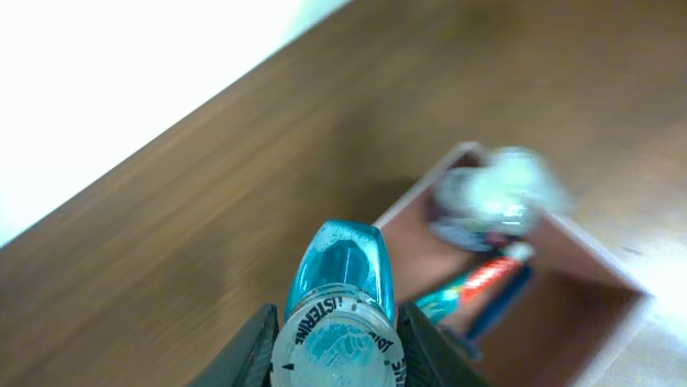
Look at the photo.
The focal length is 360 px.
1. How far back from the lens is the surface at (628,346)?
About 34.8 centimeters.
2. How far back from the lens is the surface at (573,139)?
About 42.8 centimeters.
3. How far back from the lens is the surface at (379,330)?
About 7.7 centimeters.
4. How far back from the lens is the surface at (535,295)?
About 36.9 centimeters.
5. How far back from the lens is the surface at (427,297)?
About 36.5 centimeters.
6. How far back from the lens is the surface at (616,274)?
About 29.3 centimeters.
